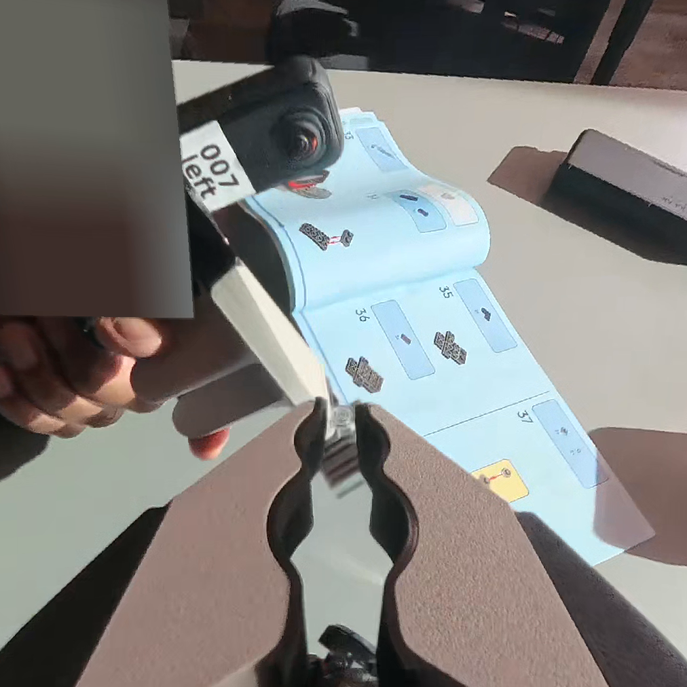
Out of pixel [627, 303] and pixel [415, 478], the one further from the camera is pixel [627, 303].
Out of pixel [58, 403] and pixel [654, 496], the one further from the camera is pixel [654, 496].
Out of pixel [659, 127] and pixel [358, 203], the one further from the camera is pixel [659, 127].
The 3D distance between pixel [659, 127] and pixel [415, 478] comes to 518 millimetres.
